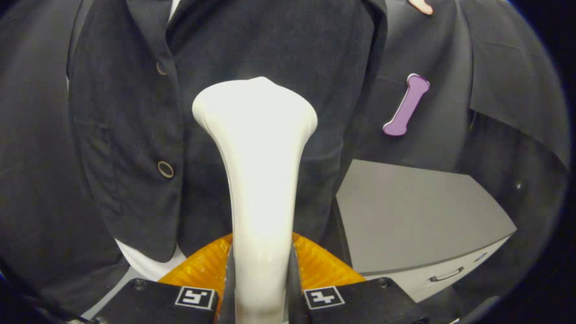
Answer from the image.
Q1. What distance is there between the spot at x=170, y=203 and the dark corduroy jacket located at x=240, y=39?
(A) 8.9 inches (B) 3.8 inches (C) 13.7 inches (D) 5.8 inches
A1. A

Q2. The grey drawer cabinet located at x=414, y=220 and the dark corduroy jacket located at x=240, y=39: which one is nearer to the camera?
(A) the dark corduroy jacket (B) the grey drawer cabinet
A2. A

Q3. camera to the spot at x=437, y=183 distance pls
(A) 37.0 inches (B) 8.5 inches (C) 17.7 inches (D) 4.1 inches
A3. C

